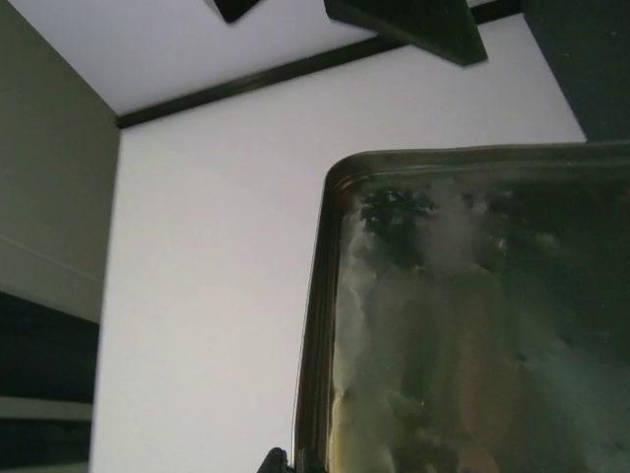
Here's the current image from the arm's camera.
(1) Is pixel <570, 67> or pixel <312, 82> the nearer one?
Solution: Pixel <570, 67>.
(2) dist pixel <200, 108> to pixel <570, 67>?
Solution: 758 mm.
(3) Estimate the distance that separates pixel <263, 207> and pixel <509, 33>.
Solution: 624 mm.
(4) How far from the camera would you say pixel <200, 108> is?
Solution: 1020 mm.
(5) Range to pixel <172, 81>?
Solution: 969 mm.
